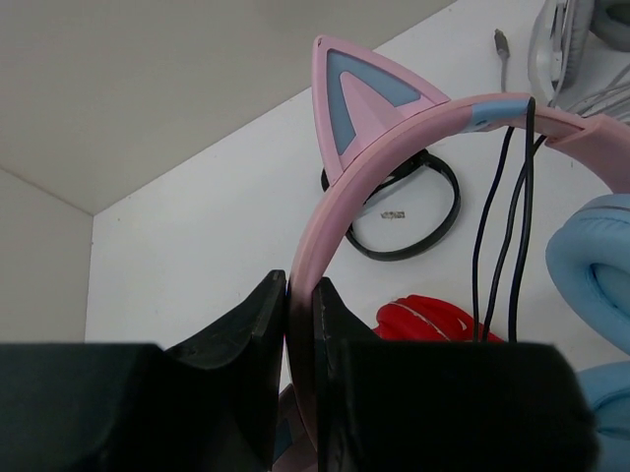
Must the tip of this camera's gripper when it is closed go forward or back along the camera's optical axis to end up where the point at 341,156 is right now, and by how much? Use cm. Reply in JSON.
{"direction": "back", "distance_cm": 1.8}

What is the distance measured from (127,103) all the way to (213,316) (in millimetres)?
362

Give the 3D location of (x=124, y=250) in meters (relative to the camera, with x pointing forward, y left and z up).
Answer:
(0.693, 0.343, -0.019)

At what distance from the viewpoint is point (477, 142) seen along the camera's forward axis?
0.488 meters

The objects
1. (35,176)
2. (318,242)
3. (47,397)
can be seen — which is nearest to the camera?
(47,397)

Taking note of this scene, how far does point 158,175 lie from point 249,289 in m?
0.347

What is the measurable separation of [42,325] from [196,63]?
0.462m

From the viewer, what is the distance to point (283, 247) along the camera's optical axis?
1.798ft

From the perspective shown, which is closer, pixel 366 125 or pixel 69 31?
pixel 366 125

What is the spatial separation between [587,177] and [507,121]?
0.353m

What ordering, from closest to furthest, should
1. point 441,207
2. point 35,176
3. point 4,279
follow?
point 441,207 → point 4,279 → point 35,176

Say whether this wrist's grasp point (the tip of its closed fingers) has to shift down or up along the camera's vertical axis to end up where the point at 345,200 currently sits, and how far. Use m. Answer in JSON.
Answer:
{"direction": "up", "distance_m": 0.030}

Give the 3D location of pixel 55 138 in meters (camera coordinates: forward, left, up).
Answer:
(0.620, 0.421, 0.165)

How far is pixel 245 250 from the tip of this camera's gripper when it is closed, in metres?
0.435

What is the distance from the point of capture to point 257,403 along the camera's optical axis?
0.082 m

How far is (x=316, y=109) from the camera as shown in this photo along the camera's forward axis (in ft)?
0.436

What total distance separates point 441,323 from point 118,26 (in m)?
0.547

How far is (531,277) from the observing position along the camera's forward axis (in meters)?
0.397

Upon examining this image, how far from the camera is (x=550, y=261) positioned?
0.602ft

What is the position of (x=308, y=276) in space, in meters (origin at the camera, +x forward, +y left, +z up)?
(0.128, 0.002, -0.012)

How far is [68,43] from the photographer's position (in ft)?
1.685

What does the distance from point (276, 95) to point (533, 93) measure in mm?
393

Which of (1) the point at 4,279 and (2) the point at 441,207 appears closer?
(2) the point at 441,207

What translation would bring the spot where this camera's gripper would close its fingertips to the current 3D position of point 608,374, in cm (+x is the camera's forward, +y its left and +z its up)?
(2.5, -14.0, -4.5)

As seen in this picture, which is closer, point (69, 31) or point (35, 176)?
point (69, 31)

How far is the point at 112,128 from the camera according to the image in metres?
0.633

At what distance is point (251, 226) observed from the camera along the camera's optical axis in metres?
0.589
